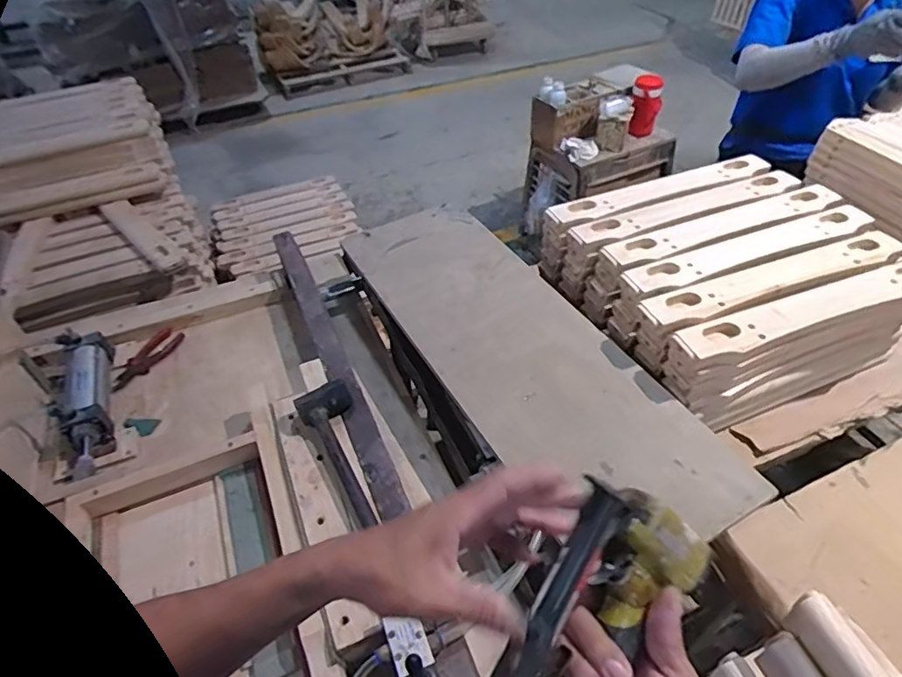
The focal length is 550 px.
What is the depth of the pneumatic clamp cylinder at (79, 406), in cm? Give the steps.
Edges: (75, 333), (77, 480)
Real size across the view ≈ 24.7 cm
Size in pixels = √((77 - 75)² + (480 - 333)²) = 147 px
Distance from the camera = focal length × real size / size in pixels = 550 × 24.7 / 147 = 92.4 cm
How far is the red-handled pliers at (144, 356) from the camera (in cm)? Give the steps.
Edges: (112, 391), (182, 331)
Real size across the view ≈ 17.5 cm
Size in pixels = √((182 - 112)² + (391 - 331)²) = 92 px
Distance from the camera = focal length × real size / size in pixels = 550 × 17.5 / 92 = 104.6 cm
